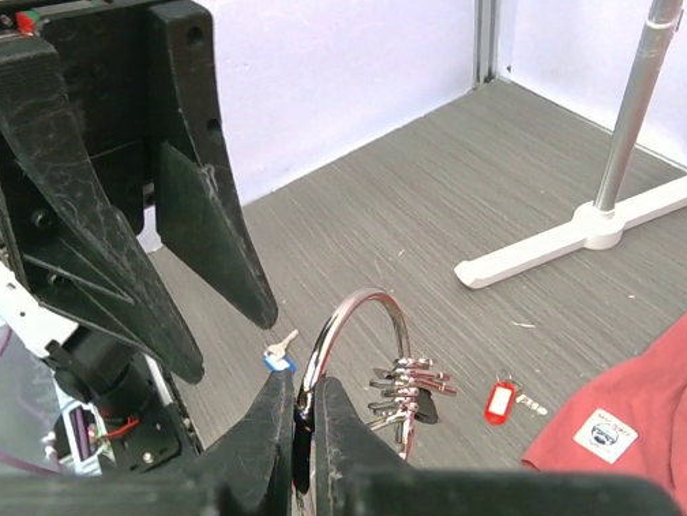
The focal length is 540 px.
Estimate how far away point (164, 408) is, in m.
0.613
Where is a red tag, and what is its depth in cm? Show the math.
Location: (503, 393)
Edge pixels: (490, 424), (509, 381)
Span in pixels = √((509 - 490)² + (424 - 381)²) = 47 px
Actual span ≈ 5.0 cm
Depth = focal length × actual span / span in pixels = 540 × 5.0 / 47 = 57.4 cm
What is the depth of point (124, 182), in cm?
21.7
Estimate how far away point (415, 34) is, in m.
0.850
